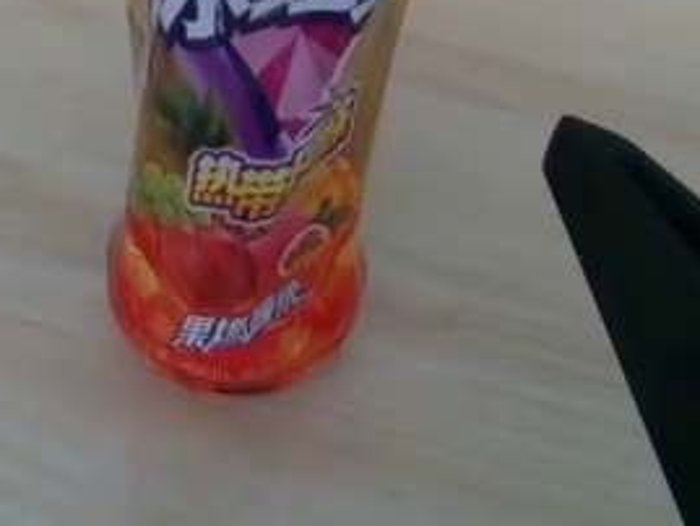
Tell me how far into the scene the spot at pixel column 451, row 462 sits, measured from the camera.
Close to 21.2 cm.

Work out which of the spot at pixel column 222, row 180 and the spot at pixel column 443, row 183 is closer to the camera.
It's the spot at pixel column 222, row 180.

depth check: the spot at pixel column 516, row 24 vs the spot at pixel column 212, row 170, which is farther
The spot at pixel column 516, row 24.

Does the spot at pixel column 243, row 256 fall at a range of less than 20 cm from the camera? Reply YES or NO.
YES

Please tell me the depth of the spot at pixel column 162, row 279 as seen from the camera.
That's 18.3 cm.

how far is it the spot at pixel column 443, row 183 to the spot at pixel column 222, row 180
About 13.2 cm apart.

